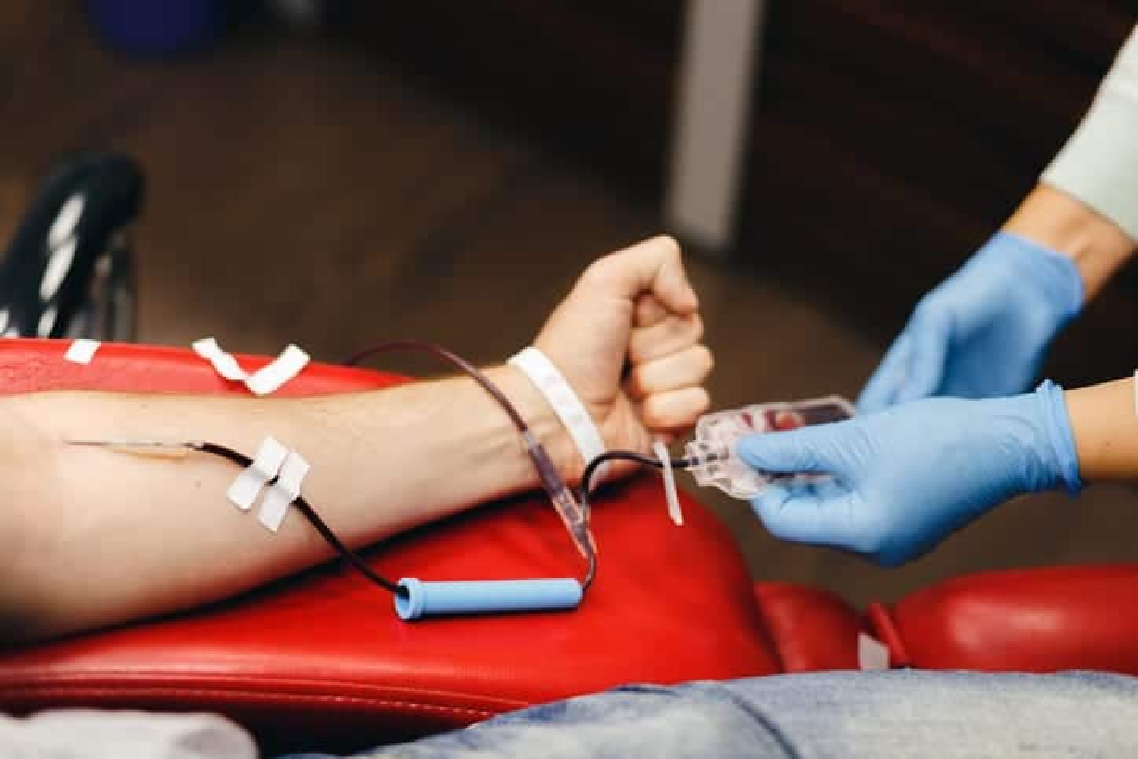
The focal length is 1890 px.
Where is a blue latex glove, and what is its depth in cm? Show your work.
Pixel: (912, 470)
Endpoints: (752, 505), (1072, 439)
Apparent size = sqrt((1072 - 752)**2 + (505 - 439)**2) = 327 px
Real size ~ 14.5 cm
Distance from the camera = focal length * real size / apparent size = 1890 * 14.5 / 327 = 83.8 cm
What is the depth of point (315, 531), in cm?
78.5
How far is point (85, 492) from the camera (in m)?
0.747
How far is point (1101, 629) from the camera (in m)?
0.802
